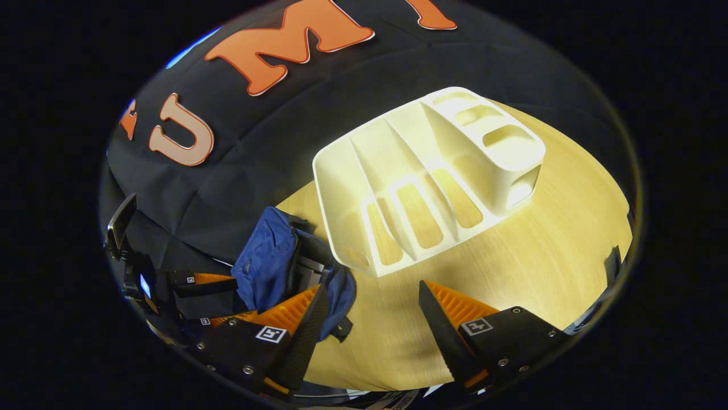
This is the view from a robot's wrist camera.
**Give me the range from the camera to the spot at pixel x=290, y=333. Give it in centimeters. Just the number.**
7.3

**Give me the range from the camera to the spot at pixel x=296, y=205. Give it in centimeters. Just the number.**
60.8

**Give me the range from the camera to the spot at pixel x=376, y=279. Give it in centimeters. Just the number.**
35.8

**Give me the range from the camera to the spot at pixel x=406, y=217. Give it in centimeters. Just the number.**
38.3

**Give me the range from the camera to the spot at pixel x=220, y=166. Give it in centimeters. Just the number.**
39.6

